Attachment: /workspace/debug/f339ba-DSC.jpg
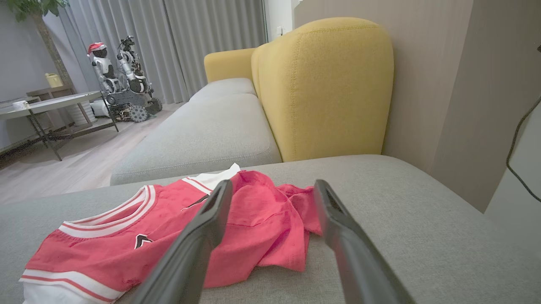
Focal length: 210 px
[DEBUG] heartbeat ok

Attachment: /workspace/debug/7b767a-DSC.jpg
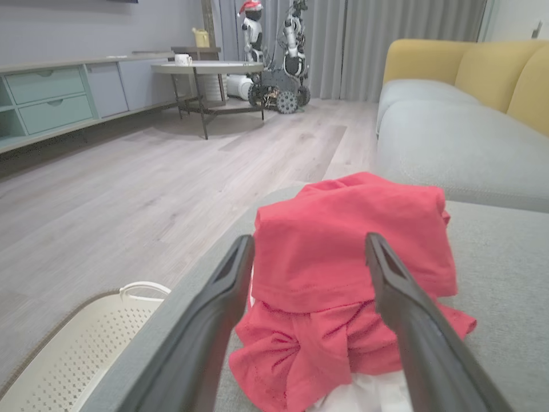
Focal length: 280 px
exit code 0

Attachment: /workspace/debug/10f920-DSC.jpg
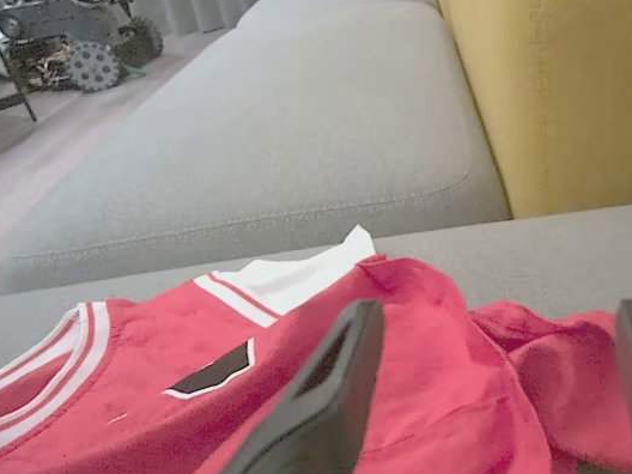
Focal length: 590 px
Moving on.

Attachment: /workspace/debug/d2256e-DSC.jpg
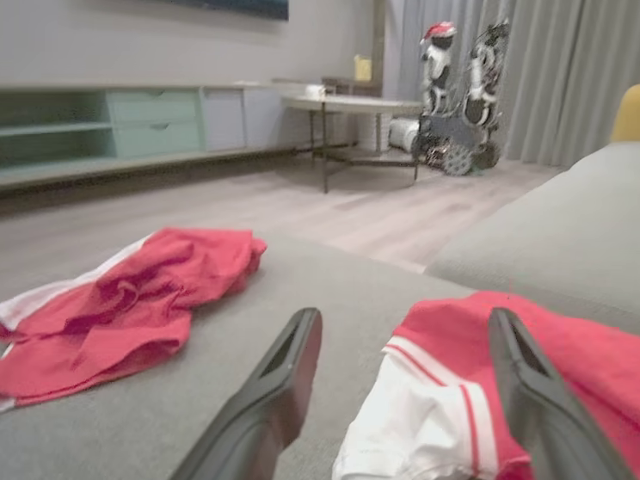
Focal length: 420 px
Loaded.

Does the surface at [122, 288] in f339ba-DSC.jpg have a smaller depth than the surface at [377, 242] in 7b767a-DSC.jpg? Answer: no
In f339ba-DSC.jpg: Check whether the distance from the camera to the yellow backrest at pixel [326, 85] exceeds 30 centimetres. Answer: yes
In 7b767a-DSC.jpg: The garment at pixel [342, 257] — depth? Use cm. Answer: 18.6 centimetres
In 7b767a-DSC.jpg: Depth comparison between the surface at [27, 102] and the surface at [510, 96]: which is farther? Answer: the surface at [27, 102]
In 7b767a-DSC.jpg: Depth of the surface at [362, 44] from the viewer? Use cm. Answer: 314.9 centimetres
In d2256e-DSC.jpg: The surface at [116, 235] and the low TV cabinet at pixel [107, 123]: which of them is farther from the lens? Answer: the low TV cabinet at pixel [107, 123]
